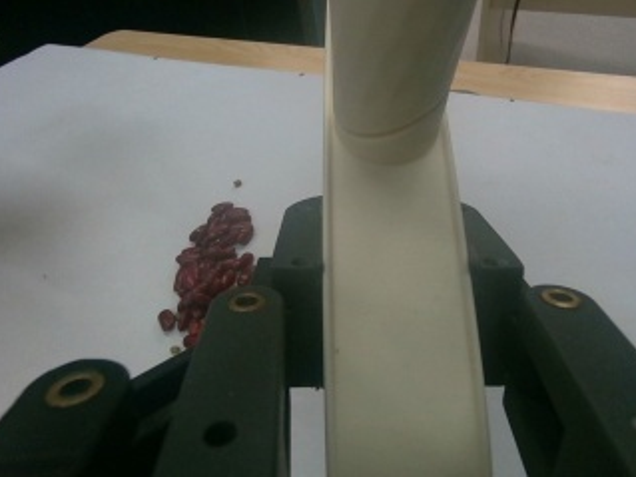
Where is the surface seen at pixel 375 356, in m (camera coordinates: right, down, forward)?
(0.010, 0.020, 0.072)

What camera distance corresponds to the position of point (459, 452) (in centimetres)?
6.4

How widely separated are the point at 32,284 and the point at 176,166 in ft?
0.423

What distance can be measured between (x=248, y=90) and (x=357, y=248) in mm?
379

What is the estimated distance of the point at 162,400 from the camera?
0.068 meters

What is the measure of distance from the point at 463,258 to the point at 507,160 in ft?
0.807

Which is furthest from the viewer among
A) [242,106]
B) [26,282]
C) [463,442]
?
[242,106]

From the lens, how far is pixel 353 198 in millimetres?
86

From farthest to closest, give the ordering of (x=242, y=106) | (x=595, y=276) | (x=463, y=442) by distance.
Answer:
(x=242, y=106) → (x=595, y=276) → (x=463, y=442)

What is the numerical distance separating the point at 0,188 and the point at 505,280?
417mm

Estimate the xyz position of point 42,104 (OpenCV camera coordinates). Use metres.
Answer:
(-0.288, -0.140, 0.471)

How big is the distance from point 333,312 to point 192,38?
601mm

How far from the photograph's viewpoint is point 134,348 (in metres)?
0.238

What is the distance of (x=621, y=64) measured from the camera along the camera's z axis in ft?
4.111

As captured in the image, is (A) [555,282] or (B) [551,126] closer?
(A) [555,282]

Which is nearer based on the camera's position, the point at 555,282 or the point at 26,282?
the point at 555,282

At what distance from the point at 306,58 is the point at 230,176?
22.5 centimetres

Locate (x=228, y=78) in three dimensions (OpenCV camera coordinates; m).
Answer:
(-0.091, -0.163, 0.448)

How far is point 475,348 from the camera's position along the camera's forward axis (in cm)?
7.1

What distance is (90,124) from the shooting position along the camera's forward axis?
425 mm

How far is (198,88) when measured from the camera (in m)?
0.444

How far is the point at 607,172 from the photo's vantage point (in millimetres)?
270

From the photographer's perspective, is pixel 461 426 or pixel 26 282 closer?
pixel 461 426
